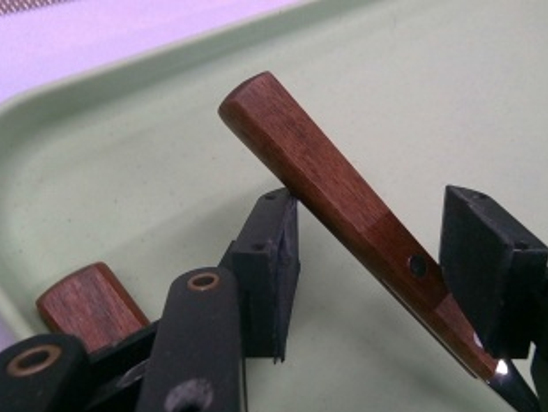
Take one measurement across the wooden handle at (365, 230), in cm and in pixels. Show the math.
Actual size ≈ 1.3 cm
Edge pixels: (348, 247), (388, 210)
Size in pixels = √((388 - 348)² + (247 - 210)²) = 54 px
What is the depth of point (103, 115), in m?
0.119
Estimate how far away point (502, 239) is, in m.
0.072
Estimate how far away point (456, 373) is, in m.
0.126
